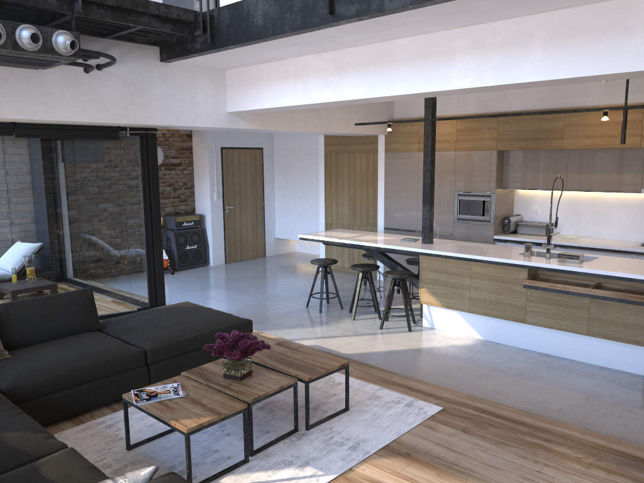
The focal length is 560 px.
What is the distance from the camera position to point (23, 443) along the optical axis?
2662mm

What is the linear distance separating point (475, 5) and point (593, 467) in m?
2.87

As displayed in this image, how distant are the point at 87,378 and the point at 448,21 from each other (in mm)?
3538

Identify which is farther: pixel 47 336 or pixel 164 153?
pixel 164 153

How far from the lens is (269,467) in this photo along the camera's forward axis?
10.2ft

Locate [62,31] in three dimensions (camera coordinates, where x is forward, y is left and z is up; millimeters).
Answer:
(4102, 1908, 1606)

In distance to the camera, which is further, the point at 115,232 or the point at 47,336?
the point at 115,232

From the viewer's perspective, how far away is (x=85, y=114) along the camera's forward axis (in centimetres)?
502

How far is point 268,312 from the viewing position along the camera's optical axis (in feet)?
23.1

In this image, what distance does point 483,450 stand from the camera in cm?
328

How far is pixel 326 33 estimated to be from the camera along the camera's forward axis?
14.3 ft

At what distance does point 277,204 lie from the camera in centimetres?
1101

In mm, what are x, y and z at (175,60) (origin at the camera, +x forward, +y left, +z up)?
(5450, 1429, 1851)

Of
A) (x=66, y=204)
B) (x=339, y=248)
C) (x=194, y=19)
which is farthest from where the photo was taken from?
(x=339, y=248)

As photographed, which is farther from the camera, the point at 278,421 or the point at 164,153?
the point at 164,153

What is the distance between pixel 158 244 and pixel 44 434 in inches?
144

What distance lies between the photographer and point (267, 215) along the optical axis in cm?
1097

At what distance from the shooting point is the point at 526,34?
388cm

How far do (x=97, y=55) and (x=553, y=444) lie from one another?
443 cm

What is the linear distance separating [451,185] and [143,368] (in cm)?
516

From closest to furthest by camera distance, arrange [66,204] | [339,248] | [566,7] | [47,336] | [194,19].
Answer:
[566,7], [47,336], [194,19], [66,204], [339,248]

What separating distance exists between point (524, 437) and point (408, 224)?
5151 mm

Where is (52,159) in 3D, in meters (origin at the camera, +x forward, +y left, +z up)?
(5.65, 2.73, 0.92)
